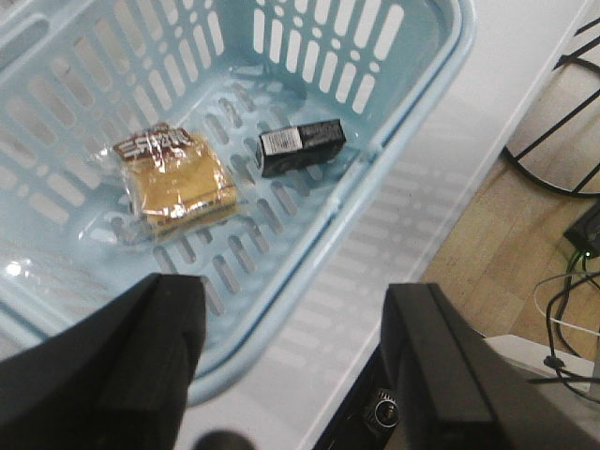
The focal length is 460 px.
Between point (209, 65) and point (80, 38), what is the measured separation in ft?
0.512

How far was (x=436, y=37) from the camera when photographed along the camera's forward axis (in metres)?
0.292

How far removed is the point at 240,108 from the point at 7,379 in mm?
405

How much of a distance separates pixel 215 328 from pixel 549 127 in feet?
4.648

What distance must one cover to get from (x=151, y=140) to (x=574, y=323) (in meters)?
1.287

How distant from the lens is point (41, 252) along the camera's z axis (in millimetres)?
326

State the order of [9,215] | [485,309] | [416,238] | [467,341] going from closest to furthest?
1. [467,341]
2. [9,215]
3. [416,238]
4. [485,309]

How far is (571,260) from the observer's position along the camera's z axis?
4.303ft

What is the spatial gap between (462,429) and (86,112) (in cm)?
34.1

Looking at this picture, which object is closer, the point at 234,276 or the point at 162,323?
the point at 162,323

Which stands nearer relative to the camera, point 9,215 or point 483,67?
point 9,215

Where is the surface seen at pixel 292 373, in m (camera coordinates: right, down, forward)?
(-0.007, 0.140, 0.383)

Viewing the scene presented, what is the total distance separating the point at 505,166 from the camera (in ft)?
4.590

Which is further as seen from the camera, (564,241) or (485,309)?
(564,241)

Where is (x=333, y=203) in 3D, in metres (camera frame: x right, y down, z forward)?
(0.017, 0.000, 0.238)

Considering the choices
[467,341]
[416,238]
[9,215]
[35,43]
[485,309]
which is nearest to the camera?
[467,341]

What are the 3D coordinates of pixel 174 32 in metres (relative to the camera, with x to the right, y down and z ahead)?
(-0.102, -0.139, 0.375)

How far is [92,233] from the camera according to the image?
0.406m

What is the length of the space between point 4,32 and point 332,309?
1.004 feet

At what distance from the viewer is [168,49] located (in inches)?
14.97

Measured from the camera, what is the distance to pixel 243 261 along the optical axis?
0.405m

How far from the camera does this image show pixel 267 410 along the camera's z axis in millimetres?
372

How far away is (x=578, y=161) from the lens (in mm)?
1435
